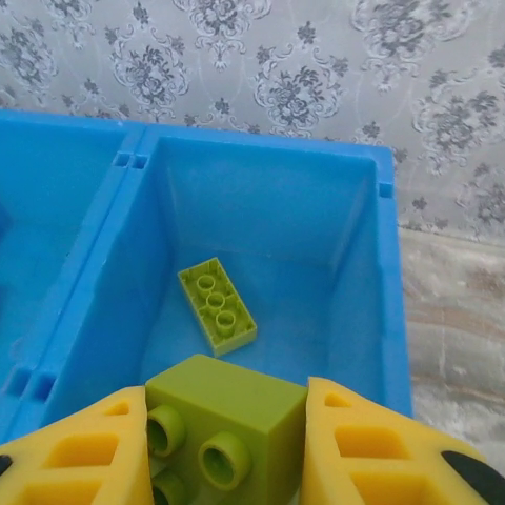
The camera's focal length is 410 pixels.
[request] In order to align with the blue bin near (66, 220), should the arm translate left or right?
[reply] Left.
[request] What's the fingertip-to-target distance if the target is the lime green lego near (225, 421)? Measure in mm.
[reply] approx 19 mm
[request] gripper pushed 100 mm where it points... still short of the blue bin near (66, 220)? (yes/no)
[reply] yes
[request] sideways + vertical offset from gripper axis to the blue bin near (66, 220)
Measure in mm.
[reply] Left 126 mm, down 48 mm.
